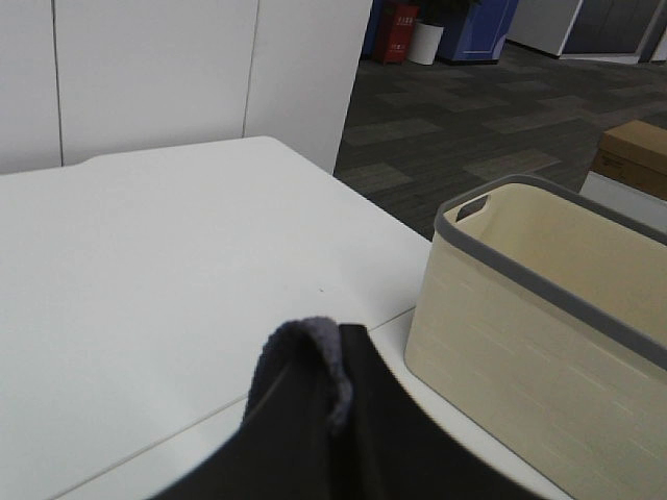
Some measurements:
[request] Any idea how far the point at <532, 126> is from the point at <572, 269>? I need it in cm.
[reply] Around 380.3 centimetres.
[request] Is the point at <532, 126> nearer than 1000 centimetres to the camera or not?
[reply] yep
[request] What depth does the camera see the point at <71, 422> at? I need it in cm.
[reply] Looks like 49.7 centimetres.
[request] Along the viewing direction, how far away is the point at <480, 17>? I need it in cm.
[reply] Around 529.1 centimetres.
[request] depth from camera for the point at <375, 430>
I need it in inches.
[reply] It's about 3.0 inches away.
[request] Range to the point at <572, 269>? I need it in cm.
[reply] I'd estimate 68.6 centimetres.
